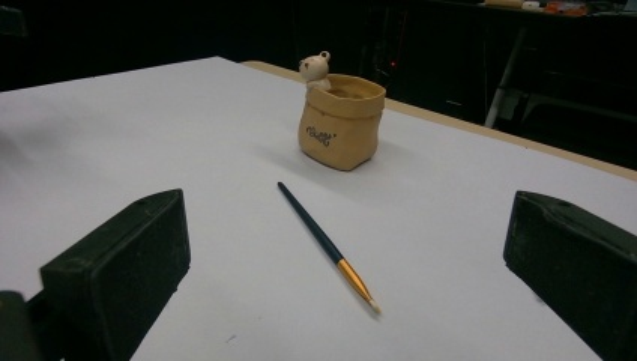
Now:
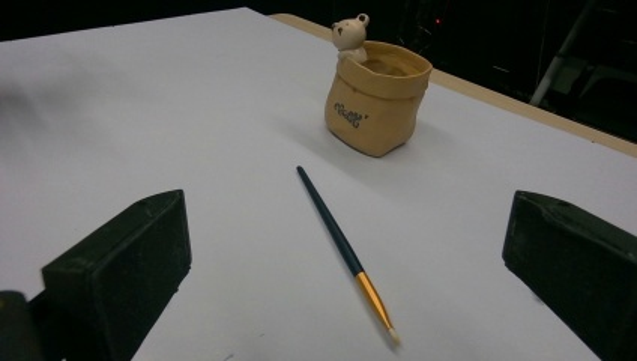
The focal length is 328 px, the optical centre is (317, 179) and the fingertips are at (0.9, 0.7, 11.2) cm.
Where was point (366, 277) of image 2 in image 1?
[346, 263]
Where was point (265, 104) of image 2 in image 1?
[242, 135]
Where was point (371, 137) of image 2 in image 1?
[341, 153]
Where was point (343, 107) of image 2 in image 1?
[314, 129]
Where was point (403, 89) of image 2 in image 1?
[363, 109]
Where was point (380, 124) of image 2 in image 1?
[347, 141]
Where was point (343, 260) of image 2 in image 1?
[325, 254]
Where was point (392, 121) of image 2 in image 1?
[357, 137]
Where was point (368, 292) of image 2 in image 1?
[350, 275]
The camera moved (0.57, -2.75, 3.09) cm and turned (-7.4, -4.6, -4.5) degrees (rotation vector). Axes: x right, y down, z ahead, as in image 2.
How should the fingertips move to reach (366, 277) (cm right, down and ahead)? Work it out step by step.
Match in image 1: (346, 263)
Lens distortion: small
With the camera's turn undone = (346, 263) rotated by (7.4, 4.6, 4.5) degrees = (367, 223)
Parallax in y = 223 - 277 = -54 px
Pixels from centre = 223 - 179 = 44 px
Depth = (focal length · move down - pixels from centre · move ahead) / parallax = (328 · (-2.75) - 44 · 3.09) / (-54) = (-902 - 135.96) / (-54) = -1037.96 / (-54) = 19.2 cm
Right of the camera = (x - centre x) · depth / focal length = (366 - 317) · 19.2 / 328 = 2.9 cm
Down from the camera = (y - centre y) · depth / focal length = (277 - 179) · 19.2 / 328 = 5.7 cm
From the fingertips = (right, down, depth) - fingertips = (2.9, 5.7, 19.2) - (0.9, 0.7, 11.2) = (2.0, 5.0, 8.0) cm
Is that point where the fingertips would close? no
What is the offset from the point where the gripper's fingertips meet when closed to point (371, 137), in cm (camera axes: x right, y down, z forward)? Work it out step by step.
Match in image 1: (341, 153)
Lens distortion: small
With the camera's turn undone = (341, 153) rotated by (7.4, 4.6, 4.5) degrees = (372, 112)
Parallax in y = 112 - 137 = -25 px
Pixels from centre = 112 - 179 = -67 px
Depth = (focal length · move down - pixels from centre · move ahead) / parallax = (328 · (-2.75) - (-67) · 3.09) / (-25) = (-902 - (-207.03)) / (-25) = -694.97 / (-25) = 27.8 cm
Right of the camera = (x - centre x) · depth / focal length = (371 - 317) · 27.8 / 328 = 4.6 cm
Down from the camera = (y - centre y) · depth / focal length = (137 - 179) · 27.8 / 328 = -3.6 cm
From the fingertips = (right, down, depth) - fingertips = (4.6, -3.6, 27.8) - (0.9, 0.7, 11.2) = (3.7, -4.3, 16.6) cm
Is that point where the fingertips would close? no
